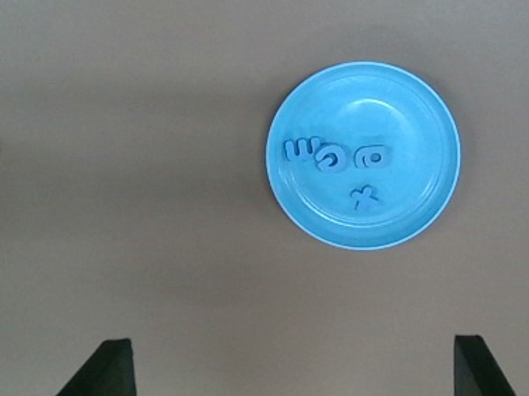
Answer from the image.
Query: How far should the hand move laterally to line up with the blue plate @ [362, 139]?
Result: 0.049 meters right
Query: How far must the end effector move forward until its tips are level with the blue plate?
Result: approximately 0.414 meters
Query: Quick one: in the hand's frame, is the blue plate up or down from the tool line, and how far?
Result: 0.021 meters up
